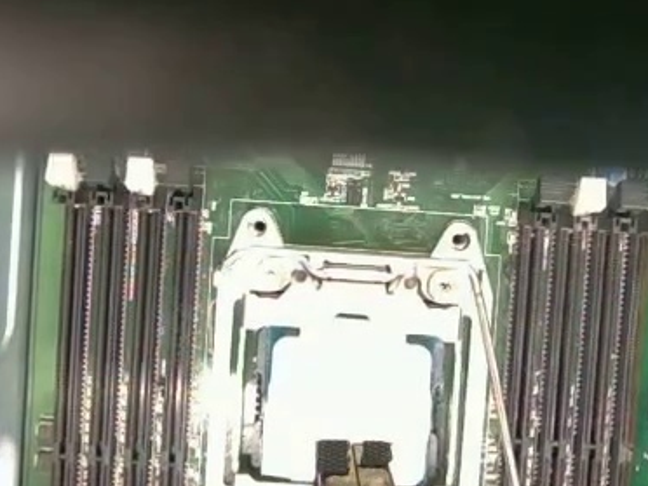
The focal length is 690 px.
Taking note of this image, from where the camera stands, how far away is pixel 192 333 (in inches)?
7.58

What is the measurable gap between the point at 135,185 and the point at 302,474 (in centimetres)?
8.9

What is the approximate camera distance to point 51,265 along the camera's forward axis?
0.191 meters

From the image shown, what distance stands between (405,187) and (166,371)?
0.083m

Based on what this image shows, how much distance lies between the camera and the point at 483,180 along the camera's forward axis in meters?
0.191

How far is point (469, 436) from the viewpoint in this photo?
0.635ft

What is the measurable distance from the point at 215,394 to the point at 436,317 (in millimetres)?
64

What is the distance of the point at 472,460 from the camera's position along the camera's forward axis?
195 millimetres

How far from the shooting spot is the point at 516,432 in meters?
0.194

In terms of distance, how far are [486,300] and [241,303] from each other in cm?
6.7

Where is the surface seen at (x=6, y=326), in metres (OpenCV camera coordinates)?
(-0.086, 0.022, 0.186)

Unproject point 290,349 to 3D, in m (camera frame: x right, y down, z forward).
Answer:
(-0.009, 0.028, 0.187)

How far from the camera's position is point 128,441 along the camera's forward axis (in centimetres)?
19.5

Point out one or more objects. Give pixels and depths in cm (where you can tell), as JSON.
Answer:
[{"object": "thin wire locking lever", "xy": [495, 378]}, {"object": "silver cpu cover", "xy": [344, 286], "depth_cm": 18.7}]

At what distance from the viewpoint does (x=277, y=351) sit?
0.614 feet
